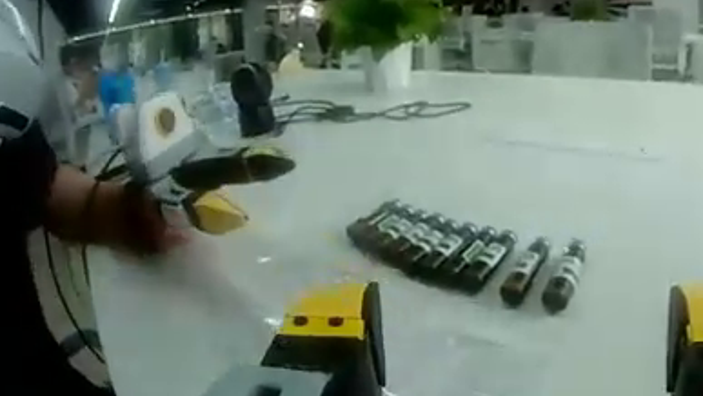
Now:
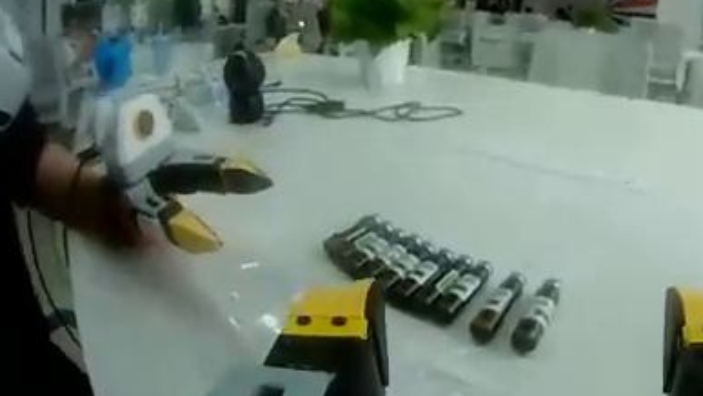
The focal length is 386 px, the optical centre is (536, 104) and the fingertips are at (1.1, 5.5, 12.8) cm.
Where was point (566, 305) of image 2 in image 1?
[592, 266]
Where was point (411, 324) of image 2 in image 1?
[438, 295]
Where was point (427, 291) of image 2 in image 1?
[454, 261]
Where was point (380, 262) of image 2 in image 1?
[405, 240]
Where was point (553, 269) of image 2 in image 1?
[576, 233]
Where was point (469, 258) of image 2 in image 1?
[493, 229]
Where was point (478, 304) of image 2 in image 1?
[507, 268]
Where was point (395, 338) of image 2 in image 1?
[420, 311]
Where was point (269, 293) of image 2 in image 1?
[289, 281]
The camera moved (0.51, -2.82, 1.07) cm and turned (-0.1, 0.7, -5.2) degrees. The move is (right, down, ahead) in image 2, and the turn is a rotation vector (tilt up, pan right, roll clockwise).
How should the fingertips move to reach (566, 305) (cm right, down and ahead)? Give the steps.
Same point in image 1: (592, 266)
Lens distortion: too large to triangulate
Depth by eye: about 26.9 cm
Right of the camera: about 2.3 cm
Down from the camera: about 15.5 cm
Offset = (right, down, depth) - fingertips = (2.3, 15.5, 26.9) - (1.1, 5.5, 12.8) = (1.2, 10.0, 14.1) cm
If I closed now, would that point be between the fingertips? no
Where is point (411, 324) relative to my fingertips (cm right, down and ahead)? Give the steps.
Same point in image 1: (438, 295)
Lens distortion: too large to triangulate
Depth by eye: about 23.2 cm
Right of the camera: about -8.9 cm
Down from the camera: about 15.6 cm
Offset = (right, down, depth) - fingertips = (-8.9, 15.6, 23.2) - (1.1, 5.5, 12.8) = (-10.0, 10.1, 10.4) cm
If I closed now, would that point be between the fingertips? no
